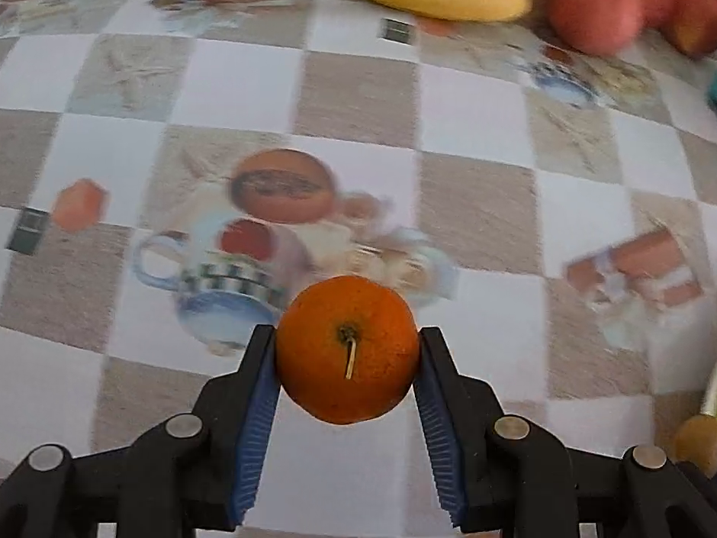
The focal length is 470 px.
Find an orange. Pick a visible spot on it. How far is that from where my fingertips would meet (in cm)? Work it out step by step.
Where the fingertips would meet: pixel (340, 336), depth ~ 13.1 cm
Orange: pixel (348, 336), depth ~ 10.1 cm
Forward = object depth - fingertip depth = 10.1 - 13.1 = -3.0 cm
Right of the fingertips ~ 0.2 cm
Down from the fingertips ~ -0.8 cm
Straight-line distance = sqrt(forward**2 + right**2 + down**2) = sqrt((-3.0)**2 + 0.2**2 + (-0.8)**2) = 3.1 cm
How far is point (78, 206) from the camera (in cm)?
21.1
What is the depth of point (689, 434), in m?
0.123
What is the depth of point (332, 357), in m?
0.099
